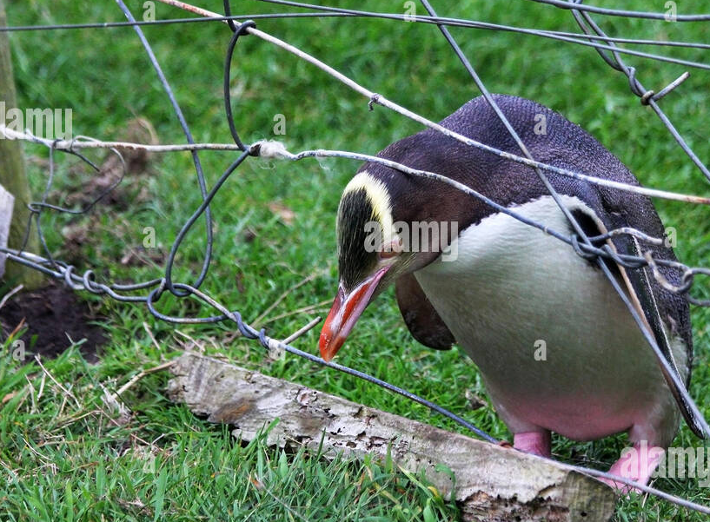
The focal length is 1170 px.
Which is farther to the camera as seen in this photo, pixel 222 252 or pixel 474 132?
pixel 222 252

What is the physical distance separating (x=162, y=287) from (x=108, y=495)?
0.61 meters

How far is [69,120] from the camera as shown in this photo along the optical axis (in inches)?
192

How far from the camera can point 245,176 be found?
4602 mm

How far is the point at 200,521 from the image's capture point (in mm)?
2461

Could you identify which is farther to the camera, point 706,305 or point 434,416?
point 434,416

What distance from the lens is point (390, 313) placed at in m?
3.78

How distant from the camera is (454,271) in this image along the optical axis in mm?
2662

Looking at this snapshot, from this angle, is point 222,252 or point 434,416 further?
point 222,252

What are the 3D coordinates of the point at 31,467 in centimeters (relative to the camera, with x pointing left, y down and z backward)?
(78, 50, -285)

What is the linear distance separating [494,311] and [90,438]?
109 centimetres

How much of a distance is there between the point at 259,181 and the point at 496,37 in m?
1.41

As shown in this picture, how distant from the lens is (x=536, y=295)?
2.63 metres

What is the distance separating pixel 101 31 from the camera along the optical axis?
5.54 m

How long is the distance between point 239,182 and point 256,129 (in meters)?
0.52

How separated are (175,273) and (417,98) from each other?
1.58 metres

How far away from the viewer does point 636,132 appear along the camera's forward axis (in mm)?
4721

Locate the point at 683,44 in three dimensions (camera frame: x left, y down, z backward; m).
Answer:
(-0.68, -0.45, -2.39)

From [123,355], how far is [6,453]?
1.82 feet

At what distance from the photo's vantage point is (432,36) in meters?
5.28

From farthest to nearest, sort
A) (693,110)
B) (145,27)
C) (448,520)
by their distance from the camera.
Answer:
(145,27)
(693,110)
(448,520)

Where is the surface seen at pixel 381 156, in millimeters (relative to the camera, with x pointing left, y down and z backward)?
(-59, -236, -2654)

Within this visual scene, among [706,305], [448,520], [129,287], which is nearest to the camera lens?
[706,305]
